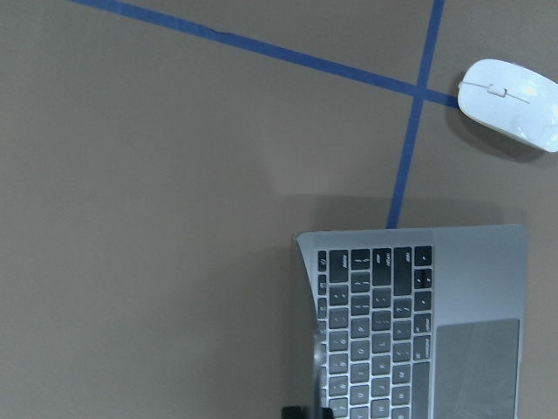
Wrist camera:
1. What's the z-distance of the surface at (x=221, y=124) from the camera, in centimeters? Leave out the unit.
33.4
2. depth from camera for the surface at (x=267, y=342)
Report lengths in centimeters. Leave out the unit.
34.5
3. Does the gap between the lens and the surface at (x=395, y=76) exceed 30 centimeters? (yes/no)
yes
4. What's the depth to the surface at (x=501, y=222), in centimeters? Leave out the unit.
37.2
